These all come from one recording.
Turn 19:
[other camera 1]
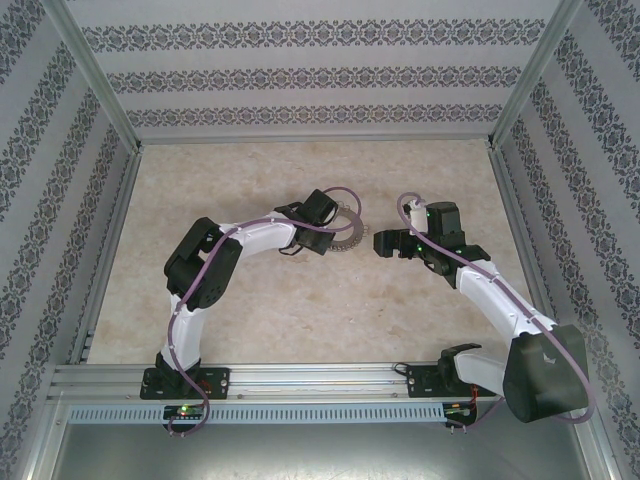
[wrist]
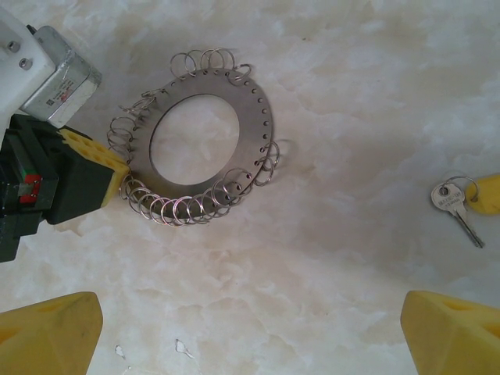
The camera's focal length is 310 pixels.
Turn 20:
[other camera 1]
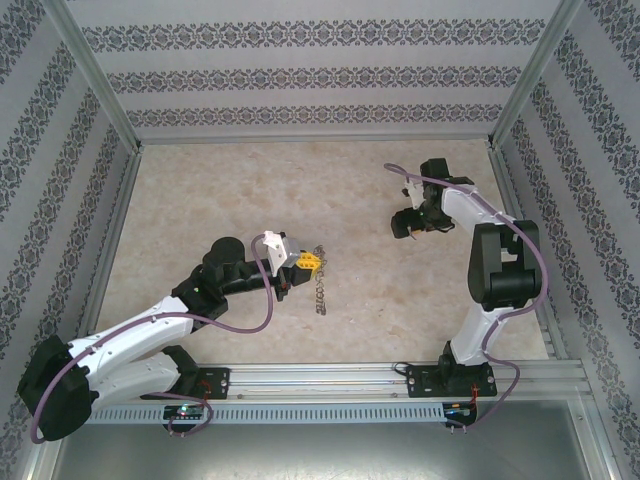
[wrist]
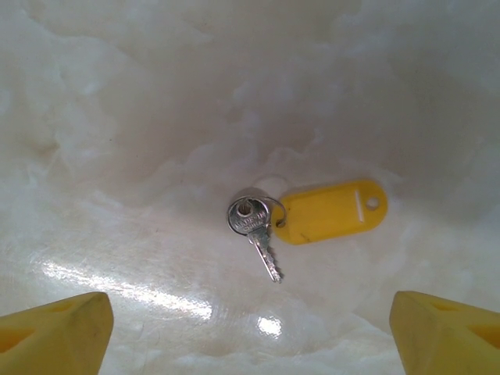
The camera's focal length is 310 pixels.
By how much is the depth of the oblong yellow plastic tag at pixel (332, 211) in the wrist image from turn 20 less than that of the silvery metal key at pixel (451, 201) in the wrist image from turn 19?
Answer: 6.1 cm.
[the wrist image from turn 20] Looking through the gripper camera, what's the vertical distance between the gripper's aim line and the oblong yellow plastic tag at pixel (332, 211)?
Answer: Up: 1.0 cm.
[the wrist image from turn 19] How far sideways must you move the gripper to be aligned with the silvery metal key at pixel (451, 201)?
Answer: Right: 12.4 cm.
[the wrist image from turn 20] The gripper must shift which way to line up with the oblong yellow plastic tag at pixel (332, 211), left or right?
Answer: Right.
